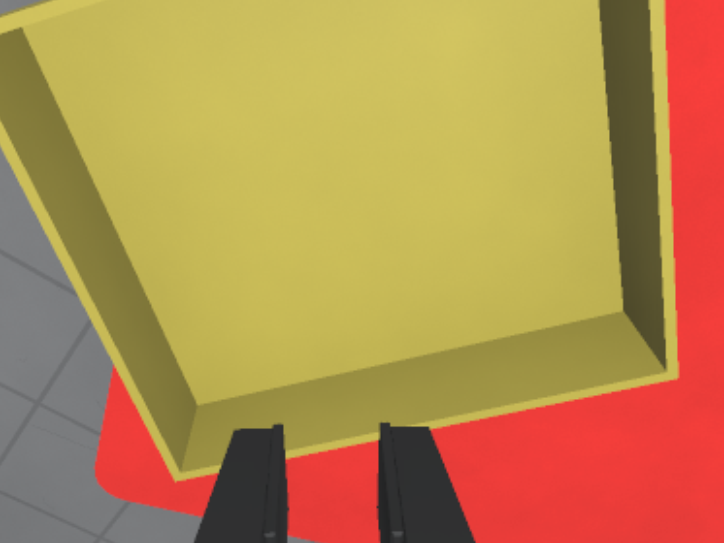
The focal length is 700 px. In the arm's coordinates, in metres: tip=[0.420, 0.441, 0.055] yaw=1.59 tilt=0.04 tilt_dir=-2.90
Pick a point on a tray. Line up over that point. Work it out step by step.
Tray: pixel (365, 154)
Spot straight below the gripper: (329, 184)
Gap right in the picture ≈ 0.010 m
Gap up in the picture ≈ 0.010 m
Picture right, in the arm's axes = (cos(yaw), sin(yaw)) = (cos(1.59), sin(1.59)) = (-0.019, 1.000)
Picture up, in the arm's axes = (-sin(yaw), cos(yaw)) = (-1.000, -0.019)
Move = gap right × picture right + gap up × picture up = 0.010 × (-0.019, 1.000) + 0.010 × (-1.000, -0.019) = (-0.010, 0.010) m
Goal = tip + move = (0.420, 0.441) + (-0.010, 0.010) = (0.410, 0.451) m
Length of the move = √((-0.010)² + 0.010²) = 0.014 m
Lined up before the move (within 0.02 m)? 0.014 < 0.02, so yes
